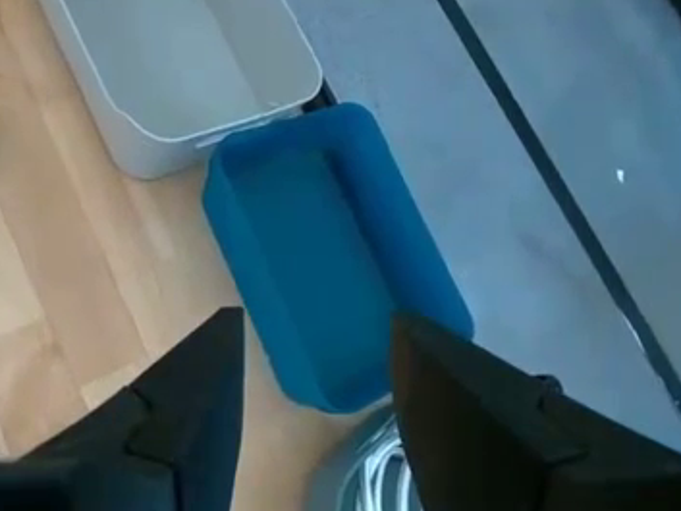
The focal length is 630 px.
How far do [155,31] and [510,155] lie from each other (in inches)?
59.01

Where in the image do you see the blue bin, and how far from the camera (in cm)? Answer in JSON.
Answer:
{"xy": [323, 251], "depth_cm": 46.8}

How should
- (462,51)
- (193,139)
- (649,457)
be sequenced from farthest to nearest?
(462,51), (193,139), (649,457)

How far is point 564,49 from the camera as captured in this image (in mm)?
2076

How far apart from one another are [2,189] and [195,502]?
37.0 cm

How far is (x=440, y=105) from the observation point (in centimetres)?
174.9

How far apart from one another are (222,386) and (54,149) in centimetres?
37.1

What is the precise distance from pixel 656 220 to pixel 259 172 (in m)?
1.877

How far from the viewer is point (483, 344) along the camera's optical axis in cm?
157.8

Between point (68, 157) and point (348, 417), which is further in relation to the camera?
point (348, 417)

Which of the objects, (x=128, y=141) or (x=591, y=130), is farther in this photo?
(x=591, y=130)

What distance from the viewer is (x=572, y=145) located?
6.409 feet

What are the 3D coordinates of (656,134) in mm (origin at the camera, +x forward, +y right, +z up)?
(2167, 1025, 401)

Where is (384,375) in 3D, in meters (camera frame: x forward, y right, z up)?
(0.439, 0.029, -0.081)

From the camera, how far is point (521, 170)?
1.819 metres

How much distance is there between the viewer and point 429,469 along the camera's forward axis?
0.299 ft

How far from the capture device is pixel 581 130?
6.543 feet

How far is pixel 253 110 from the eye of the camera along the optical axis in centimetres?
47.1
